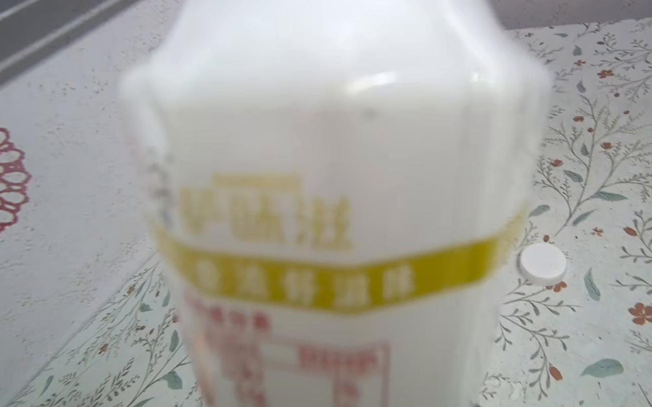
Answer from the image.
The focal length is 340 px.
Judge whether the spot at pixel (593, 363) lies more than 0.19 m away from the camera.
yes
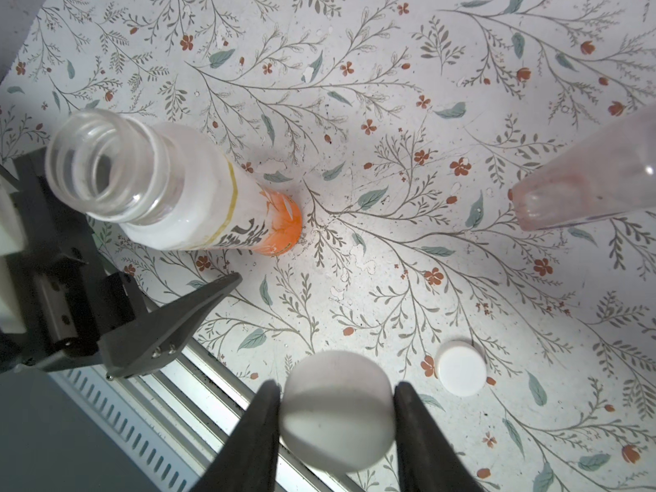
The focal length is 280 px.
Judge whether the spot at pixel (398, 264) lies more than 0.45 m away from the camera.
no
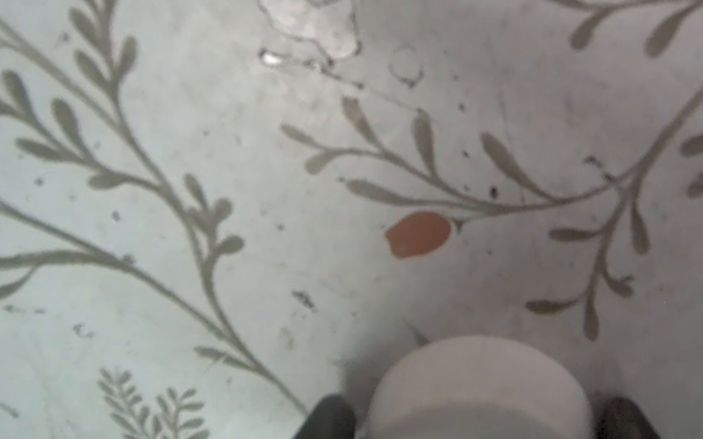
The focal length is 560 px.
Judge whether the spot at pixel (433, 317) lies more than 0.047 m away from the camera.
yes
